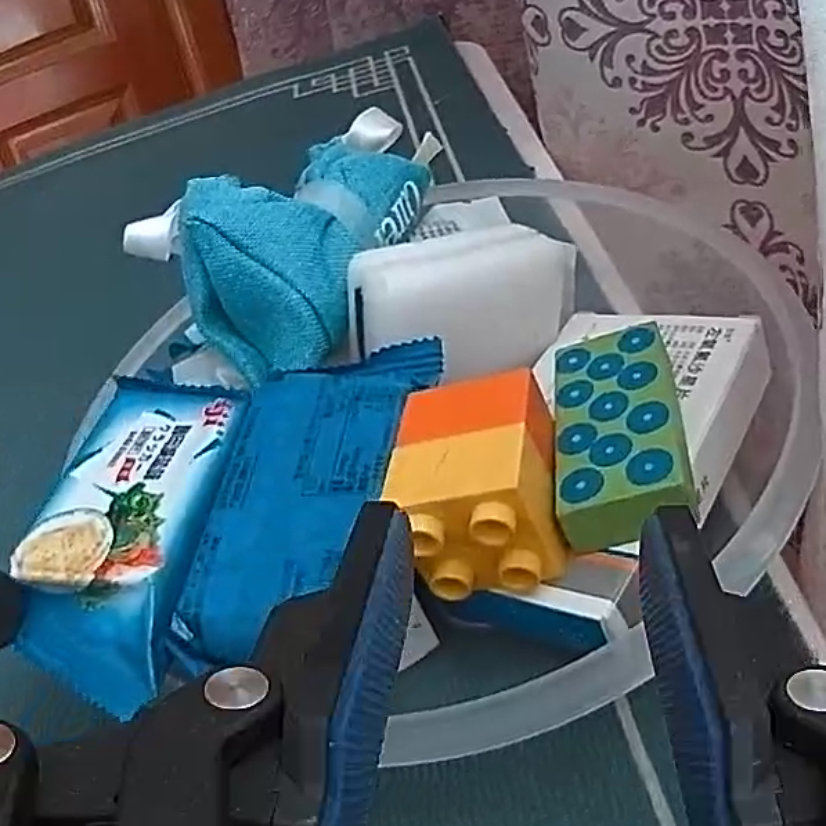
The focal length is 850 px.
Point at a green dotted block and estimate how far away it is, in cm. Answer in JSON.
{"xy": [623, 440], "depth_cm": 18.3}
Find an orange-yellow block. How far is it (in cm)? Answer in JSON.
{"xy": [471, 475], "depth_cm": 17.3}
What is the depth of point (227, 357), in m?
0.228
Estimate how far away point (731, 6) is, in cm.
32.4
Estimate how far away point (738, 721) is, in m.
0.074
